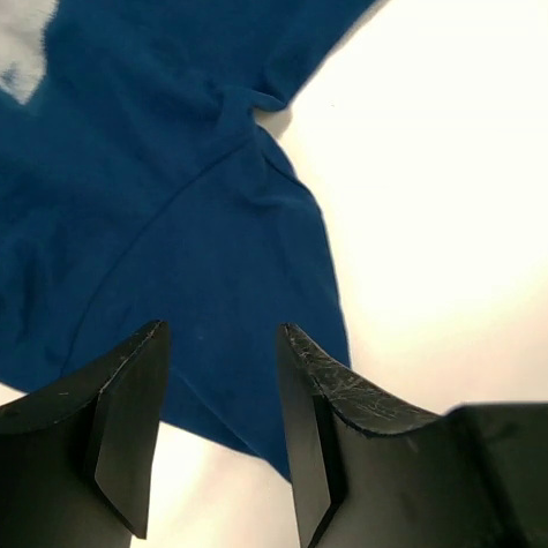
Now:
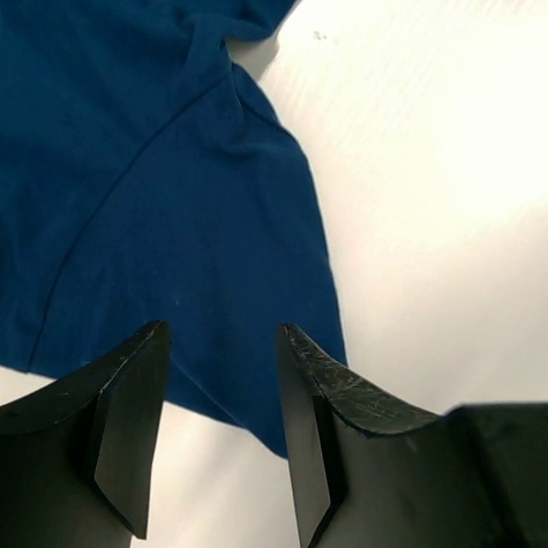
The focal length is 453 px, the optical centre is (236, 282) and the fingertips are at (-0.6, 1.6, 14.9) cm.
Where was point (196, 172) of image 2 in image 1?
[221, 219]
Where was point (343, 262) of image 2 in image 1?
[351, 303]
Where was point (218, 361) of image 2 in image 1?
[235, 392]
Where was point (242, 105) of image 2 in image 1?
[266, 162]
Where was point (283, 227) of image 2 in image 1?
[298, 271]
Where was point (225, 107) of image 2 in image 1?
[250, 164]
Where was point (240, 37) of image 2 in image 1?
[264, 107]
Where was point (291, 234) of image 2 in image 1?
[306, 277]
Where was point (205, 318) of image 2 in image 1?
[224, 352]
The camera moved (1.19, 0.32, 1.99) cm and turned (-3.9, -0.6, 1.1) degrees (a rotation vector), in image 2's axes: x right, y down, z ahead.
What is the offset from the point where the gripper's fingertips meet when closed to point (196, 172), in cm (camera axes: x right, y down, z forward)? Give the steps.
Same point in image 1: (221, 219)
Lens distortion: small
Corrected for the turn = (221, 219) rotated by (3.9, 0.6, -1.1) degrees = (224, 188)
Disparity in x = 224 - 196 = 28 px
Pixels from centre = 224 - 236 = -12 px
Depth = (focal length * move right - pixels from centre * move ahead) / disparity = (453 * 1.19 - (-12) * 1.99) / 28 = (539.07 - (-23.88)) / 28 = 562.95 / 28 = 20.1 cm
Right of the camera = (x - centre x) * depth / focal length = (196 - 236) * 20.1 / 453 = -1.8 cm
Down from the camera = (y - centre y) * depth / focal length = (172 - 282) * 20.1 / 453 = -4.9 cm
From the fingertips = (right, down, depth) - fingertips = (-1.8, -4.9, 20.1) - (-0.6, 1.6, 14.9) = (-1.2, -6.5, 5.2) cm
Would the fingertips close on that exact spot? no
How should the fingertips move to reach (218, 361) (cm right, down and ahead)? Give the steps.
Same point in image 1: (235, 392)
Lens distortion: small
Corrected for the turn = (235, 392) rotated by (3.9, 0.6, -1.1) degrees = (242, 360)
Disparity in x = 242 - 218 = 24 px
Pixels from centre = 242 - 236 = 6 px
Depth = (focal length * move right - pixels from centre * move ahead) / disparity = (453 * 1.19 - 6 * 1.99) / 24 = (539.07 - 11.94) / 24 = 527.13 / 24 = 22.0 cm
Right of the camera = (x - centre x) * depth / focal length = (218 - 236) * 22.0 / 453 = -0.9 cm
Down from the camera = (y - centre y) * depth / focal length = (361 - 282) * 22.0 / 453 = 3.8 cm
From the fingertips = (right, down, depth) - fingertips = (-0.9, 3.8, 22.0) - (-0.6, 1.6, 14.9) = (-0.3, 2.2, 7.1) cm
Would the fingertips close on that exact spot? no
